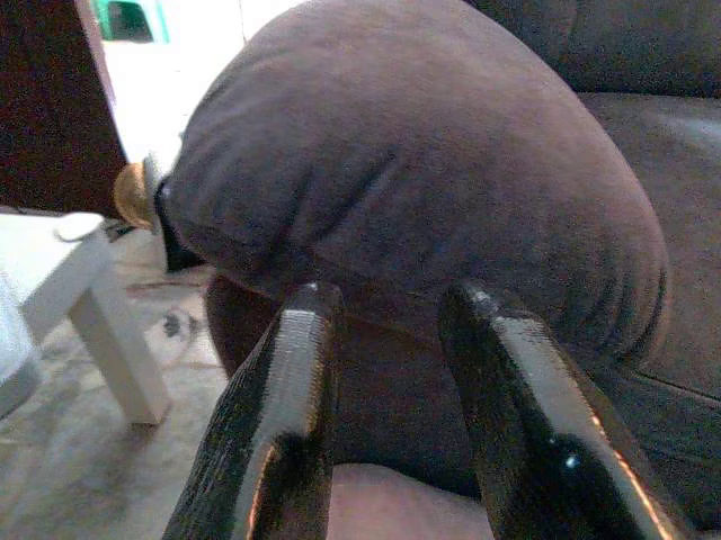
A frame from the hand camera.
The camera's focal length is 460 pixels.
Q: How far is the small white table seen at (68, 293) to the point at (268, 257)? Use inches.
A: Roughly 15.2 in.
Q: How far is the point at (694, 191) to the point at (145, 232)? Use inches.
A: Roughly 40.8 in.
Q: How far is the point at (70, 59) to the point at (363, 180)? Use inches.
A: Roughly 38.2 in.
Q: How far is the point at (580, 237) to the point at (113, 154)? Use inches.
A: Roughly 41.0 in.
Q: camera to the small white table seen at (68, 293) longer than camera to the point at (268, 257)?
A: yep
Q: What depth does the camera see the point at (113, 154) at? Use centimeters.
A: About 98.2 cm from the camera.
